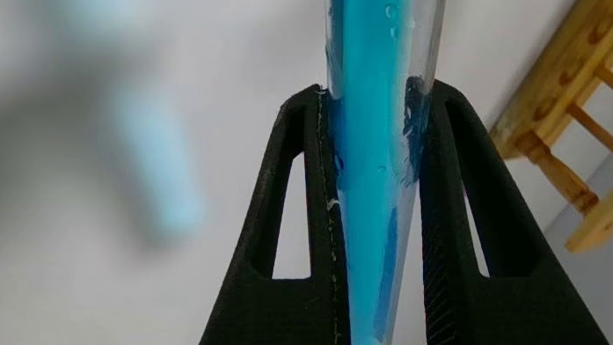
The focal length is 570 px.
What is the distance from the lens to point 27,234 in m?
0.225

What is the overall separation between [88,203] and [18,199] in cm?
2.7

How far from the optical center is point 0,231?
21.7cm

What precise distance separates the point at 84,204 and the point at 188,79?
2.66 inches

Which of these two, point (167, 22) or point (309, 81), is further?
point (309, 81)

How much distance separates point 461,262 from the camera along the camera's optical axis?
0.092 meters

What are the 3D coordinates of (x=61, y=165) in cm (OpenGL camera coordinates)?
(-8.8, 0.3, -20.9)

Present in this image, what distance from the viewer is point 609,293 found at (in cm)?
53.9

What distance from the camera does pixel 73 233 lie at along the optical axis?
0.785 feet

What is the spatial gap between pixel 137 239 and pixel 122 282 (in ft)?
0.102

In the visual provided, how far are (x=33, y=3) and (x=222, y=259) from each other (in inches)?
7.31

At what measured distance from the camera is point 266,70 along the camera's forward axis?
22.7cm

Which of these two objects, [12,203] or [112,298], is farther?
[112,298]

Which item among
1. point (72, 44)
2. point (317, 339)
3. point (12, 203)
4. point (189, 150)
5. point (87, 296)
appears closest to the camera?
point (317, 339)

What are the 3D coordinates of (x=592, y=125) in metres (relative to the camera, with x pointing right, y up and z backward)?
(0.180, 0.030, -0.352)

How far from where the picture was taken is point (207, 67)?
0.691ft

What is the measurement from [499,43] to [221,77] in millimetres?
159

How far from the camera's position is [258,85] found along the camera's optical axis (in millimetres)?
231

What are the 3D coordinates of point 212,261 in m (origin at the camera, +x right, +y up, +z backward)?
(-0.050, -0.048, -0.316)

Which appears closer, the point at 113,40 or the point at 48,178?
the point at 113,40

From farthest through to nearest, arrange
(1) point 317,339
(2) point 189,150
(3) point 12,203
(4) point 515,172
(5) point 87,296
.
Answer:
(4) point 515,172, (5) point 87,296, (2) point 189,150, (3) point 12,203, (1) point 317,339

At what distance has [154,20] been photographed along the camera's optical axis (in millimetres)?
184

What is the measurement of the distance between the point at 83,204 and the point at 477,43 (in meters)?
0.200
